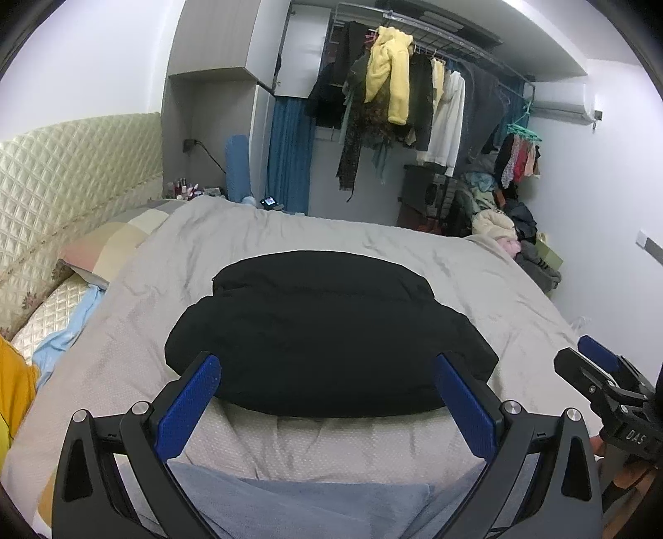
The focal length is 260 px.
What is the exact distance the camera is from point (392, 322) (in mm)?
350

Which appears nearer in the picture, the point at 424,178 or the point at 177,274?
the point at 177,274

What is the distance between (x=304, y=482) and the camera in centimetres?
25.8

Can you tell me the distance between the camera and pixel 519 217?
1623mm

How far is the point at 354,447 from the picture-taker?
311mm

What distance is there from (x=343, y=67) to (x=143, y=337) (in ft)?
5.608

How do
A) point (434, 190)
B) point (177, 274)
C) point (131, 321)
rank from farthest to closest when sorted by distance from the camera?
point (434, 190) → point (177, 274) → point (131, 321)

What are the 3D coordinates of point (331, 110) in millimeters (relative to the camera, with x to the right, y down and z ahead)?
(48, -1337, 1701)

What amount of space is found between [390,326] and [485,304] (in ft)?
1.804

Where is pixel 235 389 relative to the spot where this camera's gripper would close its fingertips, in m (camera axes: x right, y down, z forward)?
(-0.107, 0.098, 0.140)

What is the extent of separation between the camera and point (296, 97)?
181.6cm

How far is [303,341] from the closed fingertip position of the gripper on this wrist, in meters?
0.182

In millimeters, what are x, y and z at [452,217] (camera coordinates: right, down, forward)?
(1125, -544, 2016)

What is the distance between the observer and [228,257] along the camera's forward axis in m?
0.727

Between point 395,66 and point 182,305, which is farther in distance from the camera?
point 395,66

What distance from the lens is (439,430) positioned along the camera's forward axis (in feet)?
1.113

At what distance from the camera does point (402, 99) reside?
3.721ft

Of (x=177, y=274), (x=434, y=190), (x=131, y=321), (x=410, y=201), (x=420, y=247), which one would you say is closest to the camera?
(x=131, y=321)

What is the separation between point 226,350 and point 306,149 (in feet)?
7.419

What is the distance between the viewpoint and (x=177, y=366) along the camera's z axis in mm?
261

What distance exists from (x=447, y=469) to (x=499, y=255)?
1127 millimetres

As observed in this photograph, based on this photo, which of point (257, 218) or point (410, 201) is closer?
point (257, 218)

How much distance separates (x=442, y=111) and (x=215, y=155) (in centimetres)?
157.3

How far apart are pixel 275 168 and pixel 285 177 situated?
0.134 meters

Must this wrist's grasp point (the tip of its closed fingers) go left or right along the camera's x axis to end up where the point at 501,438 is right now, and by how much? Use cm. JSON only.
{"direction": "right", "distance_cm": 5.4}

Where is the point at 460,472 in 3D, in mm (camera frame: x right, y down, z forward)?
(212, 305, 270)

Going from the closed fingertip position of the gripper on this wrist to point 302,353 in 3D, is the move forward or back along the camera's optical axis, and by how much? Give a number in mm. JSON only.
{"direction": "forward", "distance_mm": 166}
